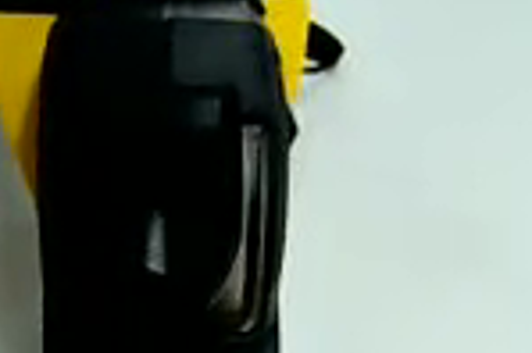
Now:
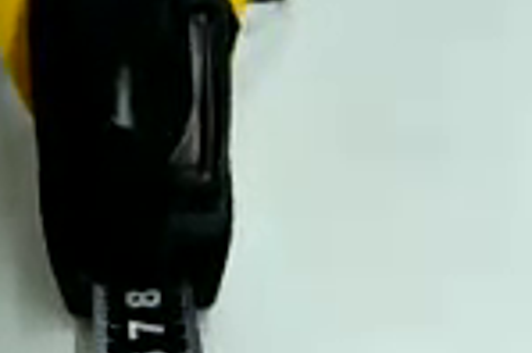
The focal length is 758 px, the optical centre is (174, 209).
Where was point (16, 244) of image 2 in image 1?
[16, 349]
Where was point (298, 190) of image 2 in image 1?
[341, 306]
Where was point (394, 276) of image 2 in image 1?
out of view
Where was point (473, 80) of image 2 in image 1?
out of view
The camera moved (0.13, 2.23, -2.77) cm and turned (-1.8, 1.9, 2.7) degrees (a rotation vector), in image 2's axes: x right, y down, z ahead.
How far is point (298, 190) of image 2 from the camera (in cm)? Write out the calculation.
Match in image 1: (341, 306)
Lens distortion: small
Corrected for the turn = (341, 306) rotated by (1.8, -1.9, -2.7) degrees = (318, 274)
Disparity in y = 274 - 190 = 84 px
Pixels from centre = 274 - 209 = 65 px
Depth = (focal length * move down - pixels from centre * move ahead) / disparity = (758 * 2.23 - 65 * (-2.77)) / 84 = (1690.34 - (-180.05)) / 84 = 1870.39 / 84 = 22.3 cm
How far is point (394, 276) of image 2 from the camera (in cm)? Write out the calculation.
Match in image 1: out of view, so can't triangulate
Depth by eye ~ 18.9 cm
